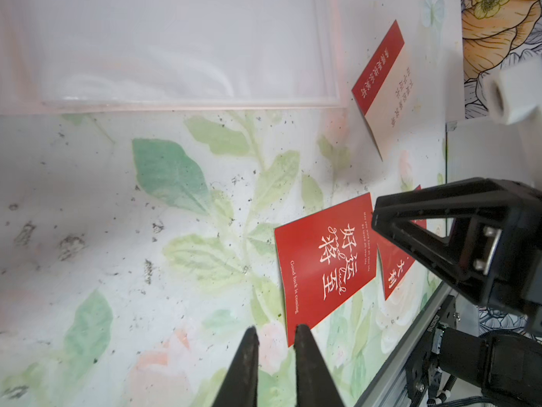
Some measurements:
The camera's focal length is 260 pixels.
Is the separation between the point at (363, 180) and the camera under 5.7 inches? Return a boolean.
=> False
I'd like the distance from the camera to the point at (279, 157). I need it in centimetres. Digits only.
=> 19.8
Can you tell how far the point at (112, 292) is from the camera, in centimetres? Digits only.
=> 13.2
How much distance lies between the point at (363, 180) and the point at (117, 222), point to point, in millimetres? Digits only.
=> 230
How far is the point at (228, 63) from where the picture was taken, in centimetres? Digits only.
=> 15.5
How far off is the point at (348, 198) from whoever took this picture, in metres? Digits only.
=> 0.260
